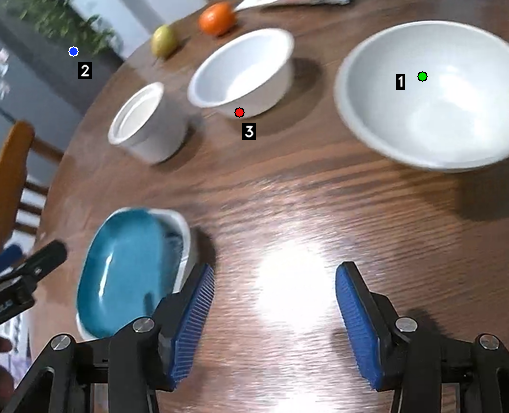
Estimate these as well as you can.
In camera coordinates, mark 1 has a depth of 19.4 centimeters.
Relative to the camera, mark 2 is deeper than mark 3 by 79.4 centimeters.
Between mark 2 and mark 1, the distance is 147.6 centimeters.
